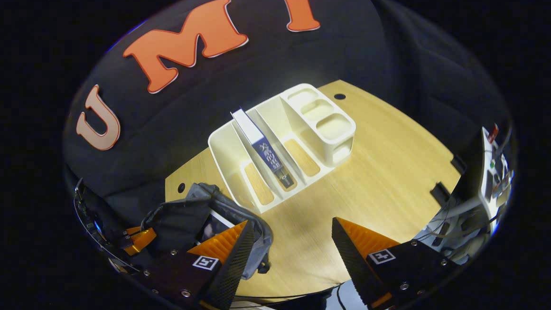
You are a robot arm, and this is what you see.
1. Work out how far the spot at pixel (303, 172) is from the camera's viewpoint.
The spot at pixel (303, 172) sits about 45.3 cm away.
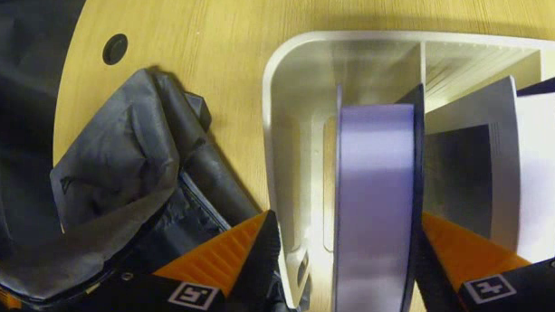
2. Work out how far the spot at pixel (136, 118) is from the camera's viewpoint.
The spot at pixel (136, 118) sits about 32.7 cm away.
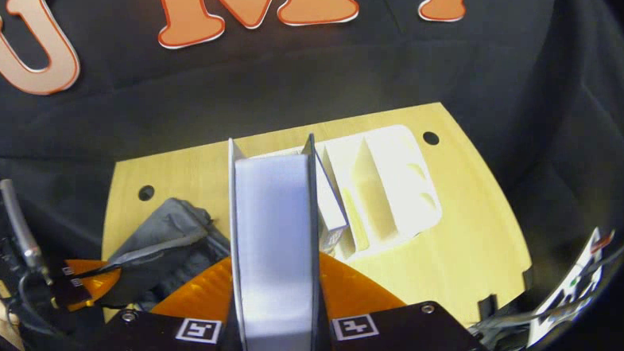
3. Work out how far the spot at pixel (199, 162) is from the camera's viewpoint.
The spot at pixel (199, 162) sits about 66.5 cm away.
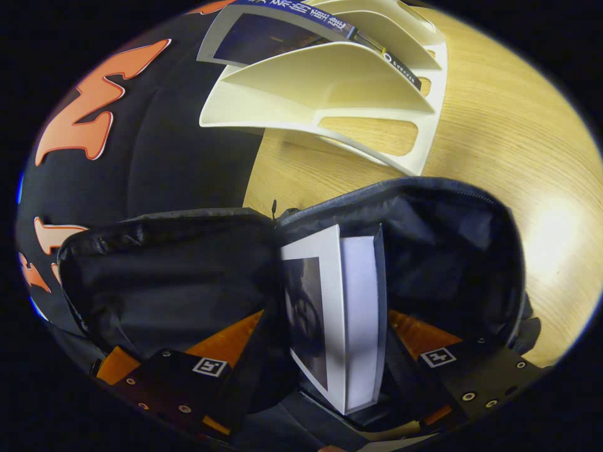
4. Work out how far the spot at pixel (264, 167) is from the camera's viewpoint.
The spot at pixel (264, 167) sits about 45.9 cm away.
